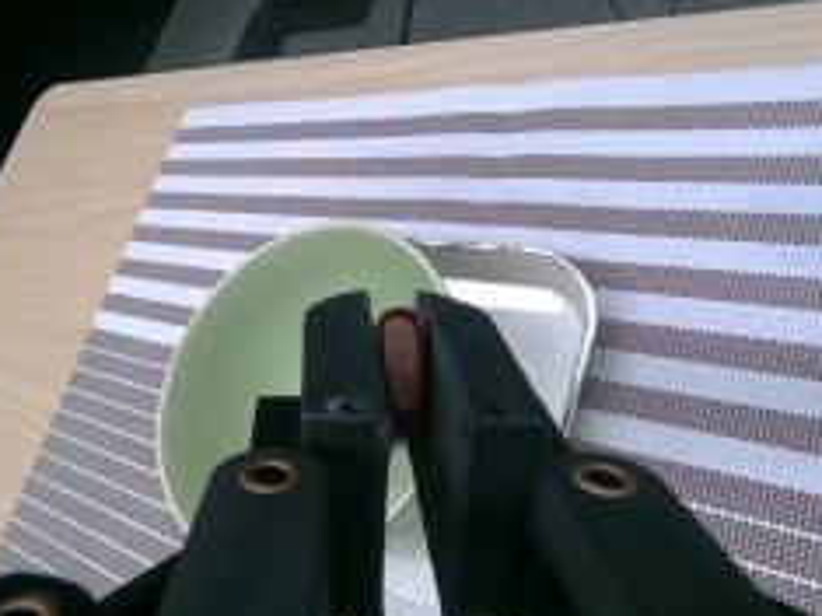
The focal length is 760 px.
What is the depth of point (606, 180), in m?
0.297
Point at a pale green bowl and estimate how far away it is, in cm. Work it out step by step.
Pixel: (236, 362)
Edges: (157, 446), (391, 234)
Apparent span = sqrt((391 - 157)^2 + (446 - 234)^2) = 316 px
True span ≈ 11.5 cm
Distance from the camera = focal length * true span / apparent span = 760 * 11.5 / 316 = 27.7 cm
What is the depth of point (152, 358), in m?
0.407
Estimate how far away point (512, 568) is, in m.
0.078
